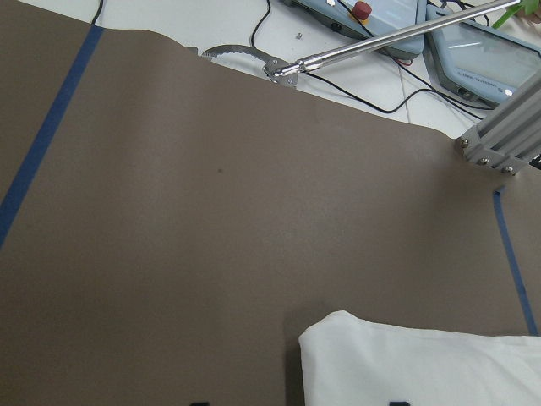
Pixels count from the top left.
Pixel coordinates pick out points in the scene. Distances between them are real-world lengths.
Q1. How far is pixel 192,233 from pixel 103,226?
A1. 0.055 metres

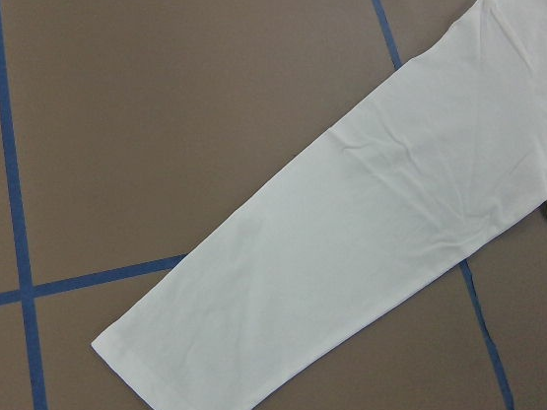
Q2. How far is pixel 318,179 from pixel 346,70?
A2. 0.131 metres

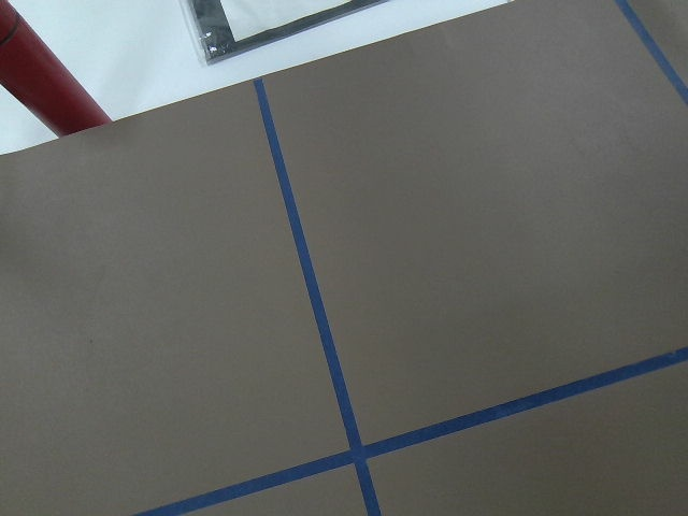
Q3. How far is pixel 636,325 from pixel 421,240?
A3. 0.191 metres

